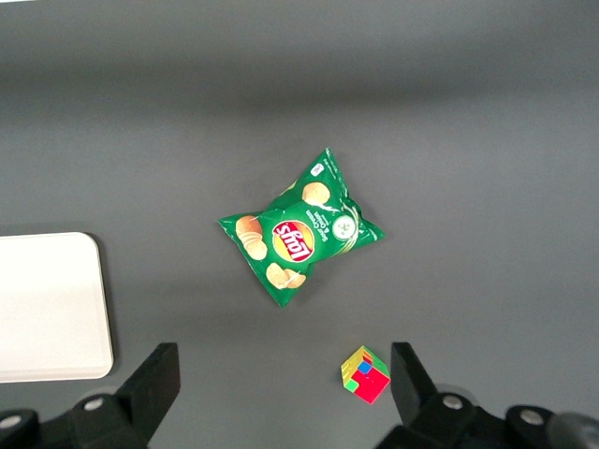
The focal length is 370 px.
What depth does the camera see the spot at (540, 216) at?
56.9 cm.
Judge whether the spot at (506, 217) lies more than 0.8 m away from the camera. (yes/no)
No.
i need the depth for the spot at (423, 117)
54.3 cm.
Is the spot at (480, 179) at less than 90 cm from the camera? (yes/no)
Yes.
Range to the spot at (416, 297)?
58.1 cm.
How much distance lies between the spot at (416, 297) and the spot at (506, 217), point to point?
18.2 cm.
